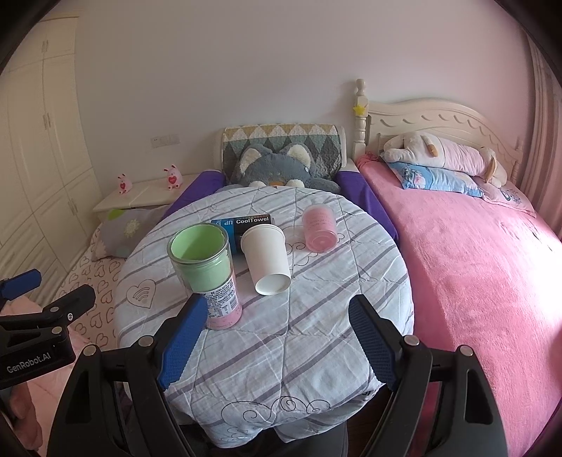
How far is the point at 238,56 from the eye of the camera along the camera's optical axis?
93.4cm

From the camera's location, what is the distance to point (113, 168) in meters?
1.428

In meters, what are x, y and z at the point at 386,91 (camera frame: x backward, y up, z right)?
(-0.970, 0.917, 0.673)

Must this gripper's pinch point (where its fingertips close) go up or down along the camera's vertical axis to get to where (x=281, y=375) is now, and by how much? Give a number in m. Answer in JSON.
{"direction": "down", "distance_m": 0.119}

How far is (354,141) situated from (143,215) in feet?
4.391

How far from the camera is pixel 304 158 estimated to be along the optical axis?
1040mm

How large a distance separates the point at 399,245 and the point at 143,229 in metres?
1.211

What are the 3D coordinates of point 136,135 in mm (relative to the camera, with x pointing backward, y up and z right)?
(-1262, 817, -1083)

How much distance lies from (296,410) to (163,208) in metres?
1.188

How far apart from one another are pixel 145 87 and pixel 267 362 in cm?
173.7

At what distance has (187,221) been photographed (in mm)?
492

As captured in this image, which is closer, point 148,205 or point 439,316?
point 439,316

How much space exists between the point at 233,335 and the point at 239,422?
0.119m

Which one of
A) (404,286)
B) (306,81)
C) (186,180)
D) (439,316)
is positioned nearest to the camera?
(404,286)

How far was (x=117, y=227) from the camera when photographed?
3.453 ft

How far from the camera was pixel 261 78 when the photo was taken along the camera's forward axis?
102.8cm

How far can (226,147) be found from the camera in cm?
113.2

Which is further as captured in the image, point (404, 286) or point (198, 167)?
point (198, 167)

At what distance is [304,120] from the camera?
117.5 centimetres

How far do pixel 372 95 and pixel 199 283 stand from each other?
1392 millimetres

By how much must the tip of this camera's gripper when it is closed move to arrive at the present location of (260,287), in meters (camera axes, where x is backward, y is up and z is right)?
(-0.175, -0.029, -0.024)

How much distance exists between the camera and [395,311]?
10.76 inches

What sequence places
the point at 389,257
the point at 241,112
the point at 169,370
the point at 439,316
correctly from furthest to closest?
the point at 241,112 > the point at 439,316 > the point at 389,257 > the point at 169,370

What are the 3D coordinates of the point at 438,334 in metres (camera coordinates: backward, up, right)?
(-0.397, -0.235, 0.408)

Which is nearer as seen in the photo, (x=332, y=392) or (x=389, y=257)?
(x=332, y=392)

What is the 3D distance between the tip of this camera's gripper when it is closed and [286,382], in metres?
0.149

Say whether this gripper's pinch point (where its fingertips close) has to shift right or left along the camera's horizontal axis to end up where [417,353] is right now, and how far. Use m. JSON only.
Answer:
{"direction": "right", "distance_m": 0.052}
